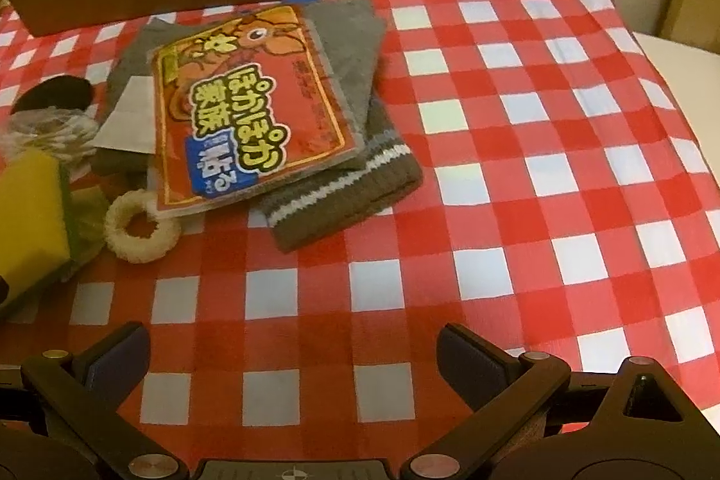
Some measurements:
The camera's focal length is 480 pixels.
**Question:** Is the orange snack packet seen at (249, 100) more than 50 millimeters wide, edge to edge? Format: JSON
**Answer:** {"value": true}

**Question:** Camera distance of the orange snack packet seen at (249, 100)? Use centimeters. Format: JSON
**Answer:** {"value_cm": 25.8}

